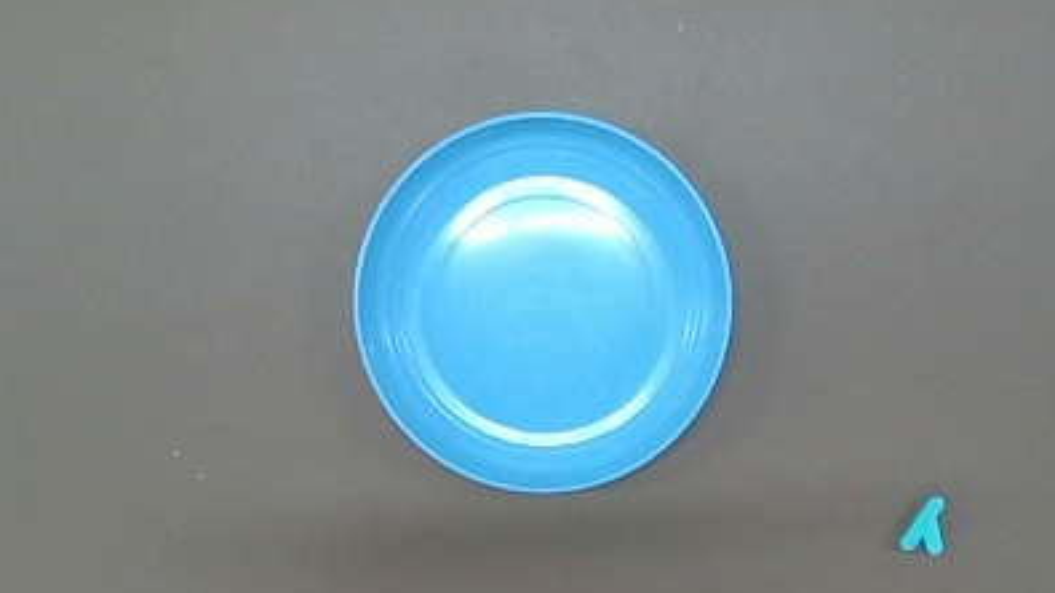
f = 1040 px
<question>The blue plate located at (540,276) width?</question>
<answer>Something like 19.6 centimetres.</answer>
